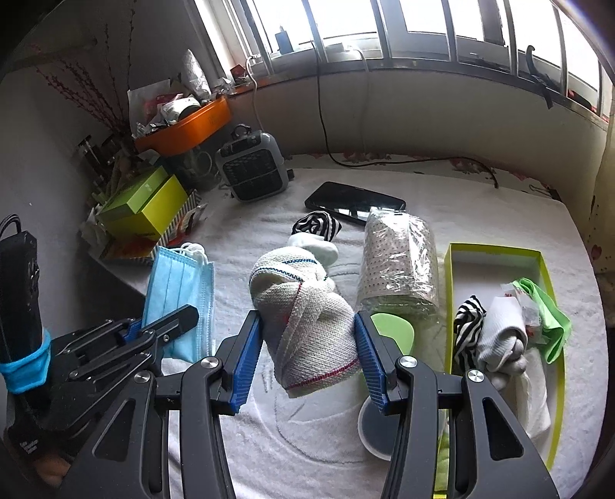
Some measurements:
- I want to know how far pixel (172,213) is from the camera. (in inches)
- 20.0 in.
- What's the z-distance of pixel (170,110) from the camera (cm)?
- 41.8 cm.
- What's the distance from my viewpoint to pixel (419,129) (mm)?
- 408 mm.
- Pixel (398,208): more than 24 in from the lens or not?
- No.
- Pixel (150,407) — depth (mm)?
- 52 mm.
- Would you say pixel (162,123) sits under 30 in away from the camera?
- Yes.
